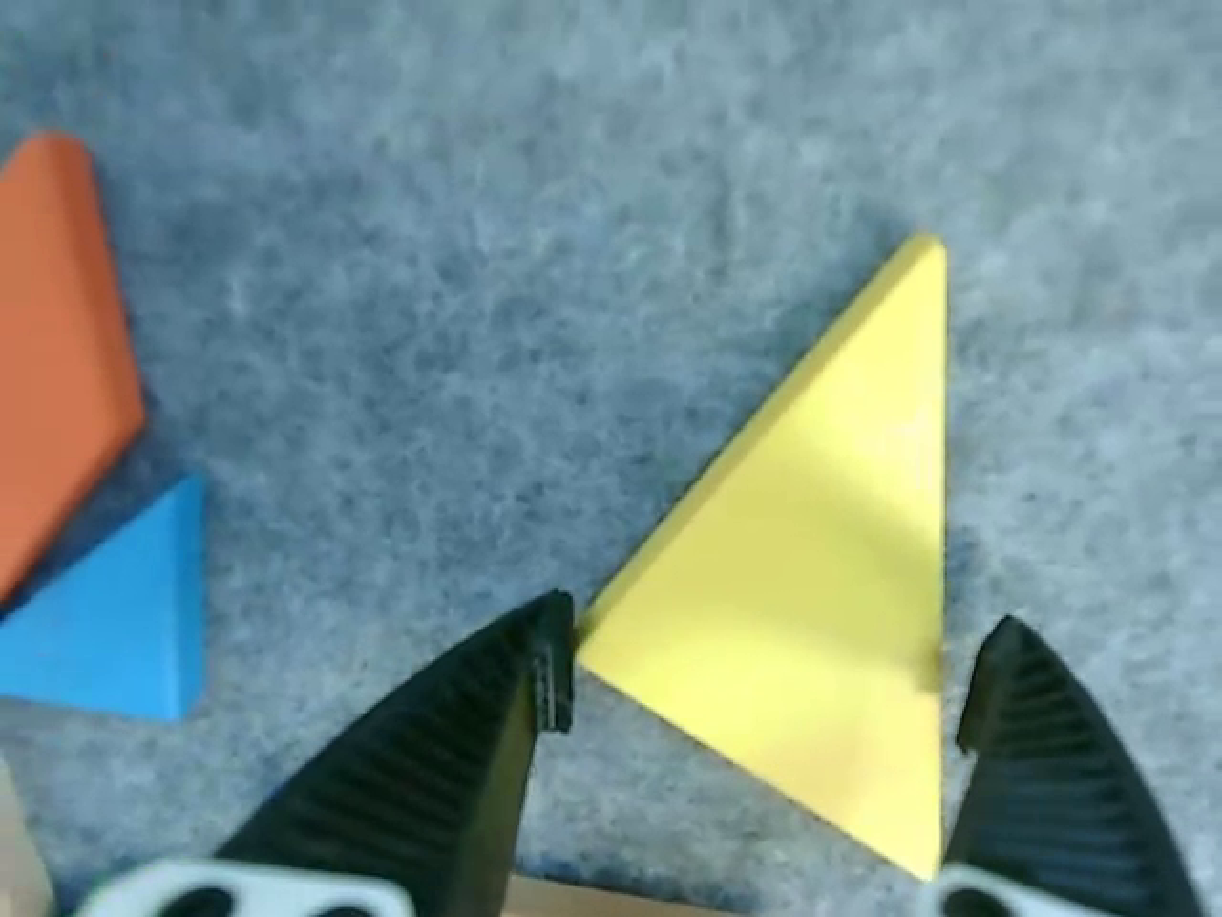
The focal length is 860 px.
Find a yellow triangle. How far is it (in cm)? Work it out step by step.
Pixel: (770, 621)
Edges: (637, 553), (941, 557)
Apparent size = √((941 - 637)² + (557 - 553)²) = 304 px
Real size ≈ 3.9 cm
Depth = focal length × real size / apparent size = 860 × 3.9 / 304 = 11.0 cm
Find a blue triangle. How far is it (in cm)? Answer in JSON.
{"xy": [107, 640], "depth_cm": 11.4}
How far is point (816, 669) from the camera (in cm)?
11.5
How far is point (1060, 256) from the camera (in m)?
0.10
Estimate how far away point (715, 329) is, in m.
0.11
